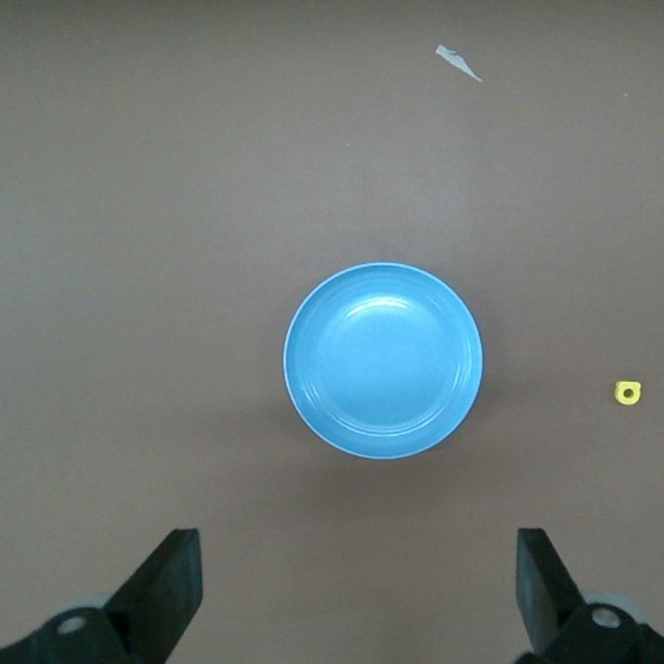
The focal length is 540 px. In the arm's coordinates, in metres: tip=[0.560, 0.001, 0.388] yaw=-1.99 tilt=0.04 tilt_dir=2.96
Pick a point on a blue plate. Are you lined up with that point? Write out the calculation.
Blue plate: pixel (381, 360)
Where the gripper would land: (381, 351)
Error right in the image ≈ 0.000 m
Error up in the image ≈ -0.010 m
Image right, in the arm's axes = (cos(yaw), sin(yaw)) = (cos(-1.99), sin(-1.99)) = (-0.407, -0.913)
Image up, in the arm's axes = (-sin(yaw), cos(yaw)) = (0.913, -0.407)
Move = error right × image right + error up × image up = 0.000 × (-0.407, -0.913) + (-0.010) × (0.913, -0.407) = (-0.009, 0.004) m
Target = tip + move = (0.560, 0.001) + (-0.009, 0.004) = (0.551, 0.005) m
Distance to move = √((-0.009)² + 0.004²) = 0.010 m
Lined up (within 0.02 m)? 0.010 < 0.02, so yes
